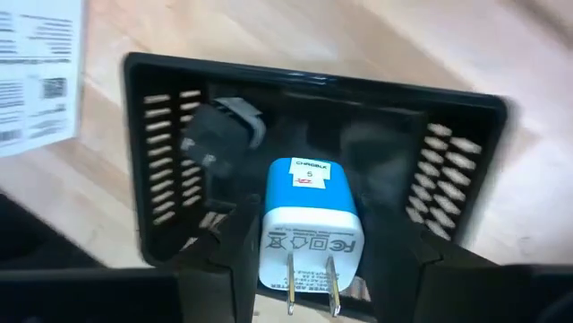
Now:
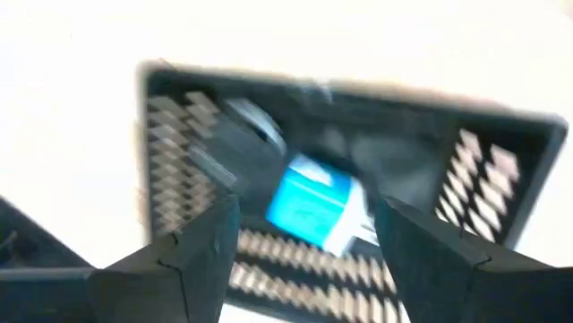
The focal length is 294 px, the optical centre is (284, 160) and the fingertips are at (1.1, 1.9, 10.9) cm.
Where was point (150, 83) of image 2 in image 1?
[134, 72]
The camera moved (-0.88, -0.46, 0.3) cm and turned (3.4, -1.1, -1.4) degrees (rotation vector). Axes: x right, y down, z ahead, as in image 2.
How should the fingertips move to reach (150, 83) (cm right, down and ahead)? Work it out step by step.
In image 1: (134, 72)
Lens distortion: small
Corrected for the turn = (134, 72) rotated by (-3.4, 1.1, 1.4) degrees = (145, 88)
Parallax in x = 145 - 150 = -5 px, too small to triangulate
Depth by eye ~ 16.6 cm
Right of the camera = (x - centre x) * depth / focal length = (150 - 284) * 16.6 / 294 = -7.6 cm
Down from the camera = (y - centre y) * depth / focal length = (83 - 160) * 16.6 / 294 = -4.3 cm
From the fingertips = (right, down, depth) - fingertips = (-7.6, -4.3, 16.6) - (1.1, 1.9, 10.9) = (-8.7, -6.2, 5.7) cm
Would closing now pinch that exact spot? no
